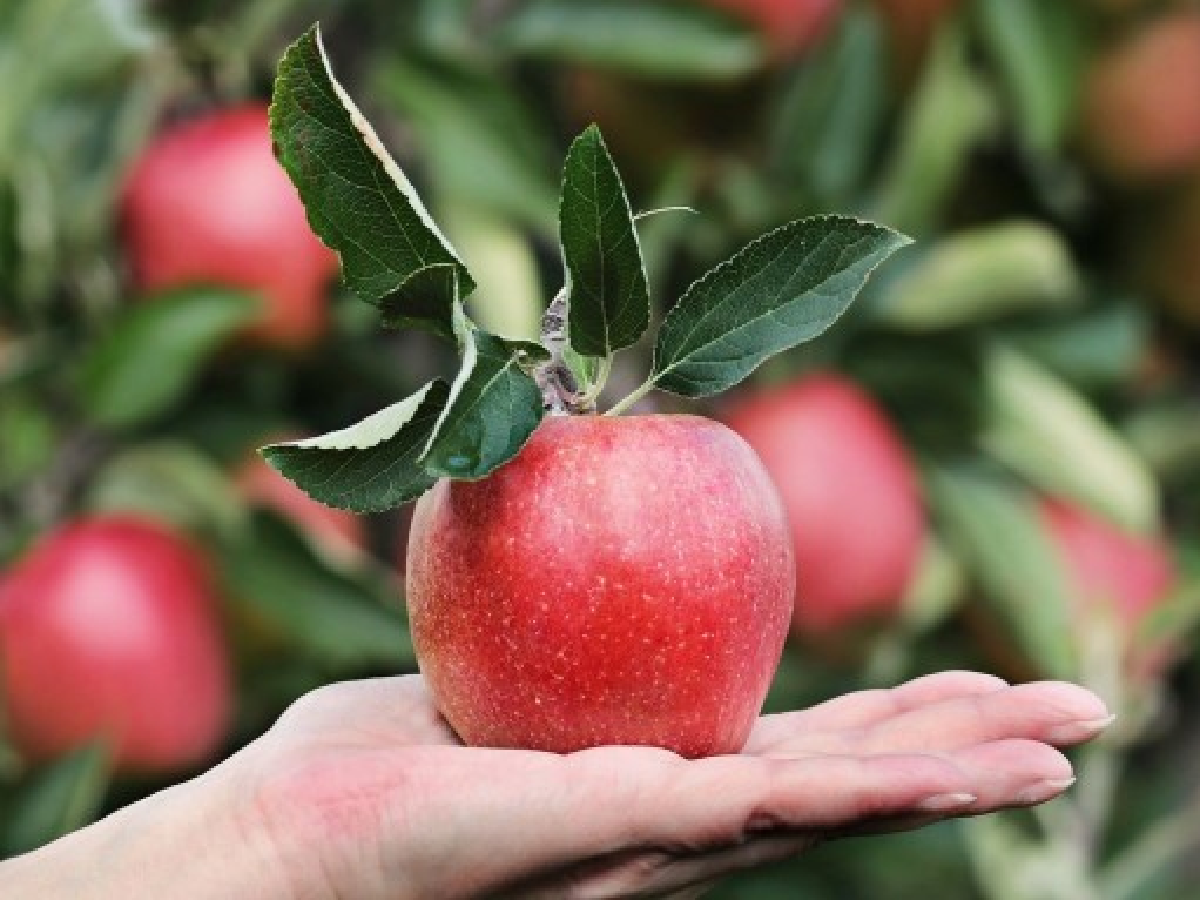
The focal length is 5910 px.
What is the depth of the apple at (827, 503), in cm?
146.9
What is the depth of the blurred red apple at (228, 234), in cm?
144.2
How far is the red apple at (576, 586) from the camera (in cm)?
110.9
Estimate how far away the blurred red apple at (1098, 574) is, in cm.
155.9
